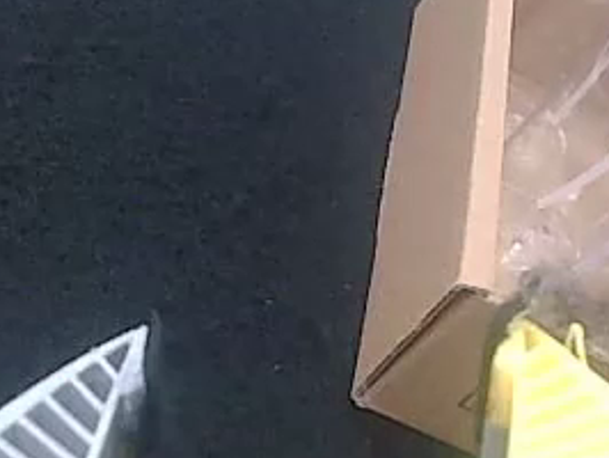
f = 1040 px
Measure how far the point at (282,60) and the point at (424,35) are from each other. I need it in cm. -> 4.7
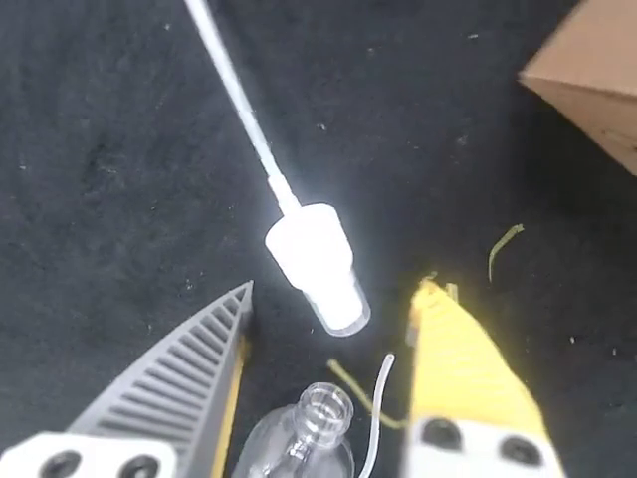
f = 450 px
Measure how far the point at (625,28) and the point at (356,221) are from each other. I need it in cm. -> 8.7
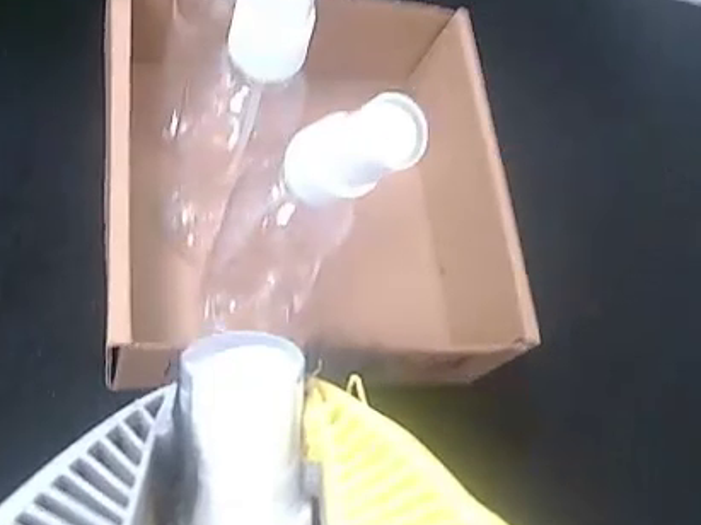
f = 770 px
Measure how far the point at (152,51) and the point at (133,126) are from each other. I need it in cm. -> 4.0
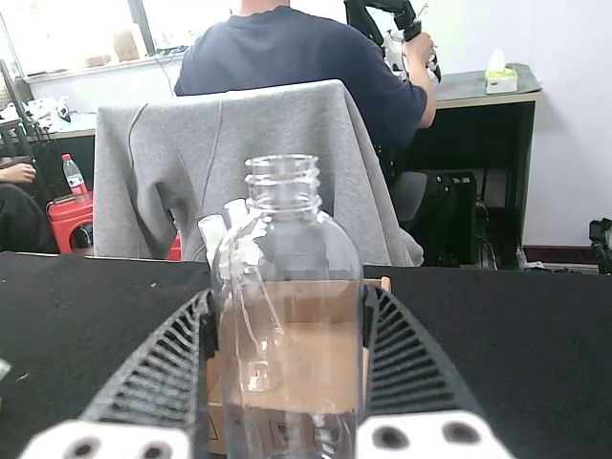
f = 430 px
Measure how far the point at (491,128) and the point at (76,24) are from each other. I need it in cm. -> 151.0
